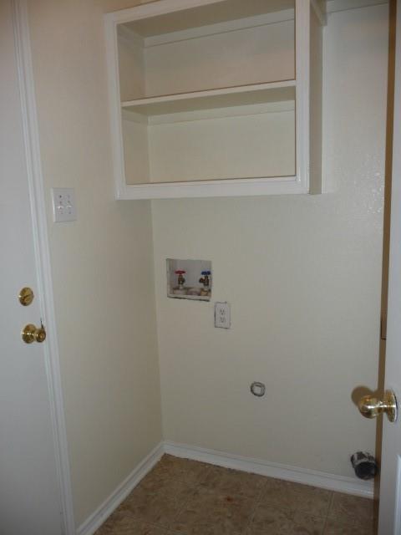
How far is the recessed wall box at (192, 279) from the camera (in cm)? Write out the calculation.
Edges: (166, 279), (212, 279)
Physical size ≈ 22.3 cm
Apparent size = 212 − 166 = 46 px
Focal length ≈ 430 px
Depth = focal length × physical size / apparent size = 430 × 22.3 / 46 = 208.5 cm
